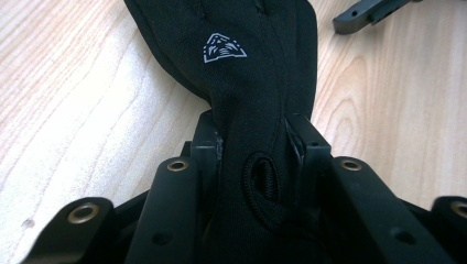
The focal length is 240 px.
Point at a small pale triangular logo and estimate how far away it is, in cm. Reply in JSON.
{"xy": [220, 47], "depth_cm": 10.2}
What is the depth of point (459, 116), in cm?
16.4
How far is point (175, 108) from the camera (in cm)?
12.5
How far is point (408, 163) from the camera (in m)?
0.142
